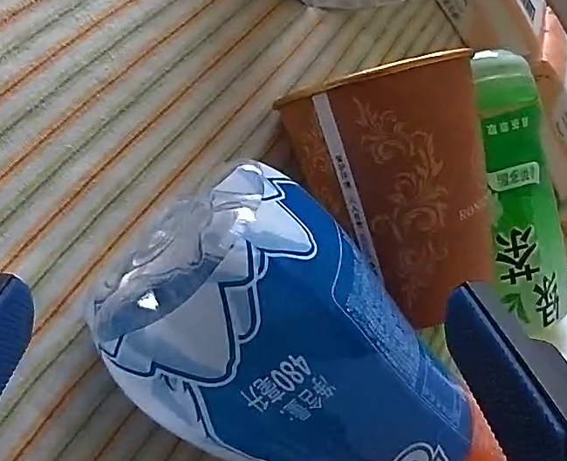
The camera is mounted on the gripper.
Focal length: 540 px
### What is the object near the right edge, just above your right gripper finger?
A green tea bottle

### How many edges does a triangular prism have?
Nine edges

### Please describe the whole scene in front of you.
A clear plastic bottle with a blue and white label lies in front of my gripper on a striped surface. Behind it are a brown cup with a swirling pattern and a green bottle with Chinese writing. Parts of some orange and white items show at the upper right.

### Give me the range from the camera to the brown patterned cup @ x=400, y=176. Measure in mm. No need to be exact. Return JSON.
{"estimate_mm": 156}

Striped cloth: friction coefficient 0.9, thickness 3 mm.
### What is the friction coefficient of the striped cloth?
0.9

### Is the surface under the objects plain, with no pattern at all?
No, it is covered in stripes.

